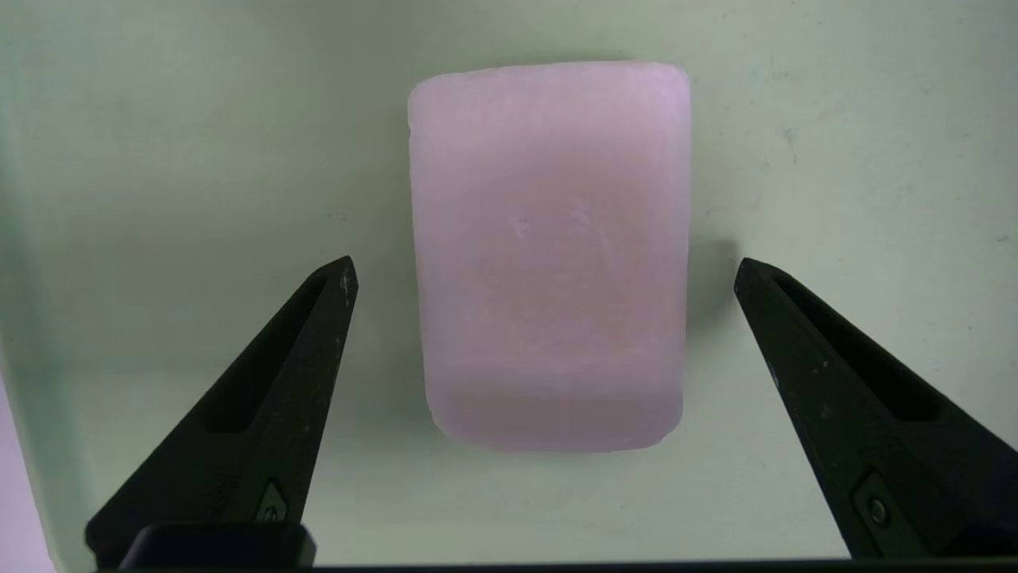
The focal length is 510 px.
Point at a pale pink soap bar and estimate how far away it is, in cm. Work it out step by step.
Location: (549, 254)
Opposite edges: (548, 64), (556, 451)
Size in pixels = sqrt((556 - 548)^2 + (451 - 64)^2) = 387 px
Physical size: about 8.5 cm
Depth = focal length * physical size / size in pixels = 510 * 8.5 / 387 = 11.2 cm
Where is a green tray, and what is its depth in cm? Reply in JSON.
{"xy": [159, 159], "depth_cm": 14.0}
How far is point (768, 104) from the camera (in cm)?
12.6
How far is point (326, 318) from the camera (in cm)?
10.3
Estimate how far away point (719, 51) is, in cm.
12.4
